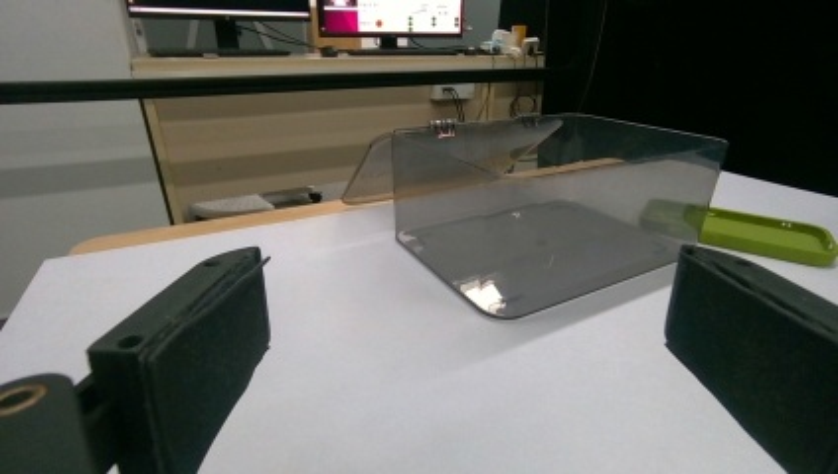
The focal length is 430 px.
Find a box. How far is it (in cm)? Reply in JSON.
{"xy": [552, 212], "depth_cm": 26.2}
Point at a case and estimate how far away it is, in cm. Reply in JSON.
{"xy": [767, 236], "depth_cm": 40.7}
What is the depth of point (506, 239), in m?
0.256
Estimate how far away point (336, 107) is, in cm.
143.7
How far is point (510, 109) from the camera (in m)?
1.752
